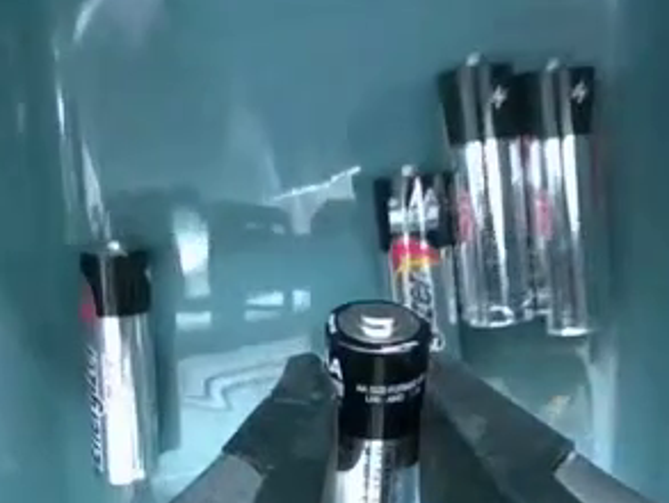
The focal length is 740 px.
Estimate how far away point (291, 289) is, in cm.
16.1
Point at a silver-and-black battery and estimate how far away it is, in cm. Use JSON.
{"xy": [555, 90], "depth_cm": 14.2}
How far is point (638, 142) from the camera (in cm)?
14.7
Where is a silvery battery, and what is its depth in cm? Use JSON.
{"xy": [485, 124], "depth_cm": 14.4}
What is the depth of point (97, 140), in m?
0.161
